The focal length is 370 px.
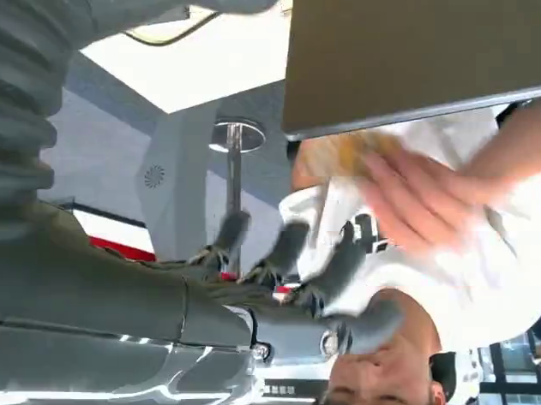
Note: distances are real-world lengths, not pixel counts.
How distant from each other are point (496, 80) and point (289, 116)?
0.273 feet

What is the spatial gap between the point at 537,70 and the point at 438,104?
0.04 m

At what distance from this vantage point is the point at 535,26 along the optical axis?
0.13m

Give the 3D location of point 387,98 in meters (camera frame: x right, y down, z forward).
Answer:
(0.047, -0.042, 0.146)

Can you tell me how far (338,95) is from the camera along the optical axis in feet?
0.52

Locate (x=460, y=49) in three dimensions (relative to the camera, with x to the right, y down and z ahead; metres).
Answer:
(0.075, -0.061, 0.140)

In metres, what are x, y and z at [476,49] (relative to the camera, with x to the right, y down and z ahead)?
(0.080, -0.060, 0.137)

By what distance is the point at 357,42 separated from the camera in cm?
16.4

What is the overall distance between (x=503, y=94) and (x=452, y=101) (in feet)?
0.06

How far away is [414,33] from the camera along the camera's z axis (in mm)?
152

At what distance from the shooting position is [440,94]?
13.7cm

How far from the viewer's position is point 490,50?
0.13 m

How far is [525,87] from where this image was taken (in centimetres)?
12.4

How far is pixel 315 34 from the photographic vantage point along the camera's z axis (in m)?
0.18

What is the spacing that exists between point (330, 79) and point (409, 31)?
39 millimetres

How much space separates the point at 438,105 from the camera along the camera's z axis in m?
0.14
